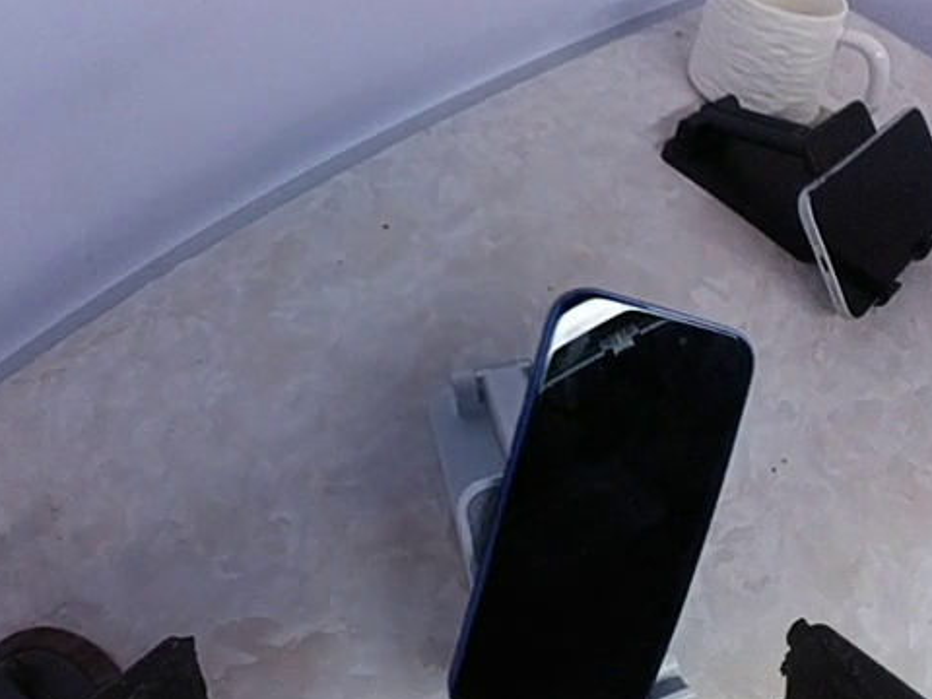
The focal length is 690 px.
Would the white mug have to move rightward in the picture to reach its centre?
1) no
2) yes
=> 1
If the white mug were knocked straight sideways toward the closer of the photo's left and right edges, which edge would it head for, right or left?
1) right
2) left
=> 1
